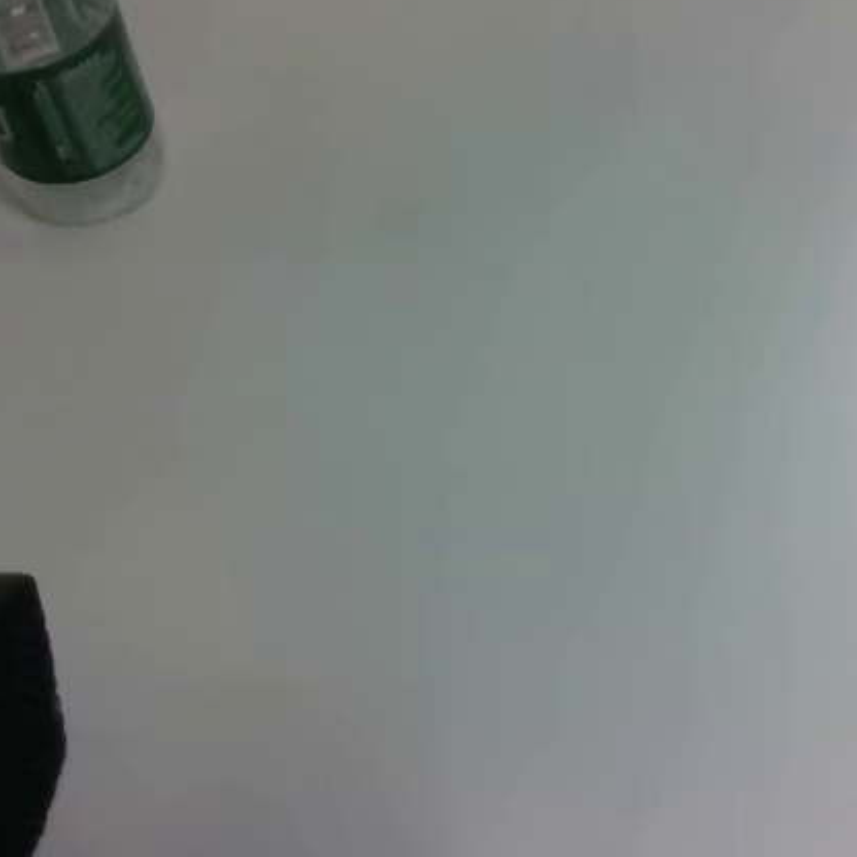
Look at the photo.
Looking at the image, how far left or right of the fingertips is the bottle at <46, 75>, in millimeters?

Left by 147 mm.

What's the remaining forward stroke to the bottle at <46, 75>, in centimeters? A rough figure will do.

29 cm.

